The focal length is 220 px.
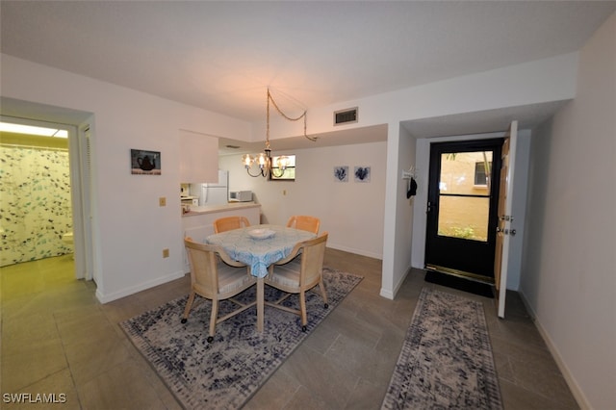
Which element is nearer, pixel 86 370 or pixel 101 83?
pixel 86 370

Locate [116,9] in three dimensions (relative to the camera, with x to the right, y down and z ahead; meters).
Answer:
(-1.20, -1.23, 1.40)

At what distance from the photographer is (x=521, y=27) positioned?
1.50 metres

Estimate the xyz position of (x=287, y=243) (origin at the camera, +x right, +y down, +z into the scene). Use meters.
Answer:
(-0.22, 0.40, 2.37)

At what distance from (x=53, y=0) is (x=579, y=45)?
3.62m

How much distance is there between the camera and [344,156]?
14.5 feet

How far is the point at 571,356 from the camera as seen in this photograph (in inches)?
63.0

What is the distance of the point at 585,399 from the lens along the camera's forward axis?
1.39 metres

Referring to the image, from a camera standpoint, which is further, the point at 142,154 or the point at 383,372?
the point at 142,154

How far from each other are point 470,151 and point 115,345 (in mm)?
4727

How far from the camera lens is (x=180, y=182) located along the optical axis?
319 centimetres

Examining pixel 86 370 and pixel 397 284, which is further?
pixel 397 284

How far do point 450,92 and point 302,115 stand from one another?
72.8 inches

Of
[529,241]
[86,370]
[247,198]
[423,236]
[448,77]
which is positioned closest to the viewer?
[86,370]

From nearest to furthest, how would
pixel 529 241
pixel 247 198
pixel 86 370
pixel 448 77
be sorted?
pixel 86 370 → pixel 448 77 → pixel 529 241 → pixel 247 198

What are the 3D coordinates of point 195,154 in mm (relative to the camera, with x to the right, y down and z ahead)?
(-1720, -775, 3418)

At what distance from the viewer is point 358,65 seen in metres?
2.03

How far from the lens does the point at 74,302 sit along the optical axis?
2551 millimetres

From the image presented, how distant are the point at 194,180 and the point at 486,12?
3634 millimetres

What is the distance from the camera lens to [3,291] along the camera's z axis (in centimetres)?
271

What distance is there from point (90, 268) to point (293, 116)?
3588 millimetres

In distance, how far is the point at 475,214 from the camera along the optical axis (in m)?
3.36

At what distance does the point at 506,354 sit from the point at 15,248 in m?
6.44
